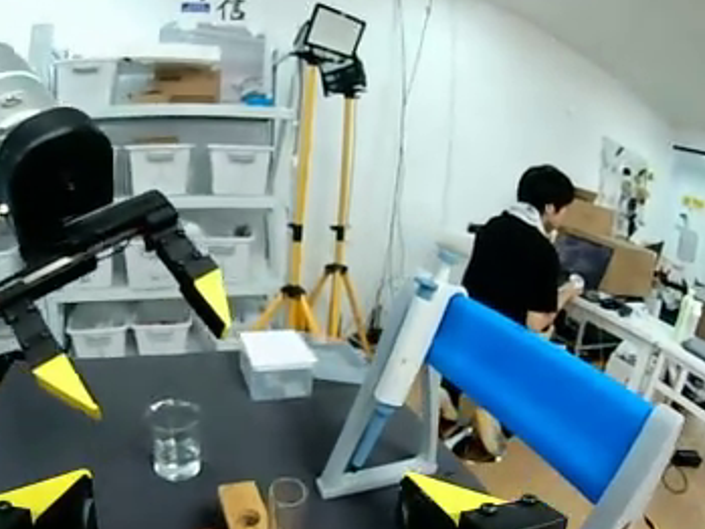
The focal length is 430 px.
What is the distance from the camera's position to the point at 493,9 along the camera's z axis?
9.241ft

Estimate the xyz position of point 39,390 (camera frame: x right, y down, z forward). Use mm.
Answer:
(-506, 197, 537)

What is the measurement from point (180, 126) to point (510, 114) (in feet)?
7.873

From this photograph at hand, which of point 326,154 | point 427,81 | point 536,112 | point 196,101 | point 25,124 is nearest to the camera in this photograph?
point 25,124

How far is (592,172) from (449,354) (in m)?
4.144

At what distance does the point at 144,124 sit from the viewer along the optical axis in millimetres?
1982

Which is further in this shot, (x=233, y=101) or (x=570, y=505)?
(x=233, y=101)

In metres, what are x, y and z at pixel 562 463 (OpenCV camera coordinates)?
(0.147, 0.120, 0.237)

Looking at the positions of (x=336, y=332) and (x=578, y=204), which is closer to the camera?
(x=336, y=332)

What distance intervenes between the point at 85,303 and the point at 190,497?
1.848 metres

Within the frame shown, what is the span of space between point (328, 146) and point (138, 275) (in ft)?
4.384

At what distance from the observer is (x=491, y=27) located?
283.8 centimetres

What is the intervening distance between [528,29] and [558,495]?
332.4 cm

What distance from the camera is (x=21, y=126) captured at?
0.172m

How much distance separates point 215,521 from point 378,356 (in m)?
0.252

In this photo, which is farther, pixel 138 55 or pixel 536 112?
pixel 536 112

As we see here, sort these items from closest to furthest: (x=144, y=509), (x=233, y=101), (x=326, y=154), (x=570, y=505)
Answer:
(x=144, y=509) < (x=570, y=505) < (x=233, y=101) < (x=326, y=154)

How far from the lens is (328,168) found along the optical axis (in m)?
2.505

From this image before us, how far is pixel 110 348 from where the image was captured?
178.6 centimetres

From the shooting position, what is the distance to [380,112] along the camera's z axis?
2605mm

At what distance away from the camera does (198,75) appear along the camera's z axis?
73.71 inches

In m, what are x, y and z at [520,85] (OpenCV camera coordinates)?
(1.410, -1.445, 3.050)

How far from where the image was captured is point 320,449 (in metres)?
0.537
